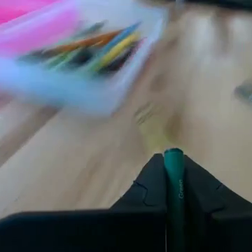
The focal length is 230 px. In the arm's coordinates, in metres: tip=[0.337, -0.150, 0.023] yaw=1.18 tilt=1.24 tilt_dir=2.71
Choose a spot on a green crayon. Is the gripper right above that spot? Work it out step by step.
Green crayon: pixel (174, 189)
Going straight down, the gripper lands at: (164, 210)
Offset right in the picture: about -0.005 m, after correcting for the viewing angle (in raw pixels, the point is right of the landing spot)
Offset up in the picture: about -0.024 m, after correcting for the viewing angle (in raw pixels, the point is above the landing spot)
Picture right, in the arm's axes = (cos(yaw), sin(yaw)) = (cos(1.18), sin(1.18)) = (0.381, 0.925)
Picture up, in the arm's axes = (-sin(yaw), cos(yaw)) = (-0.925, 0.381)
Move = offset right * picture right + offset up * picture up = -0.005 * (0.381, 0.925) + (-0.024) * (-0.925, 0.381) = (0.020, -0.014) m
New position = tip + move = (0.337, -0.150) + (0.020, -0.014) = (0.357, -0.164) m
Length of the move = sqrt(0.020^2 + (-0.014)^2) = 0.024 m
Lined up (within 0.02 m)? 0.024 >= 0.02, so no
